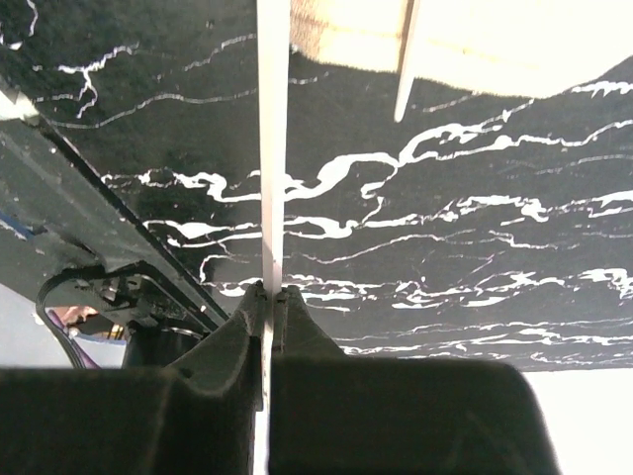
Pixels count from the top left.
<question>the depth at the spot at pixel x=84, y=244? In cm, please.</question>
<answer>Roughly 24.7 cm</answer>
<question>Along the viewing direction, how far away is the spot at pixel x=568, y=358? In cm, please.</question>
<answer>Roughly 44.0 cm</answer>
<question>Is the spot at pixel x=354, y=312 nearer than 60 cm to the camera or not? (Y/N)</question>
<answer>Y</answer>
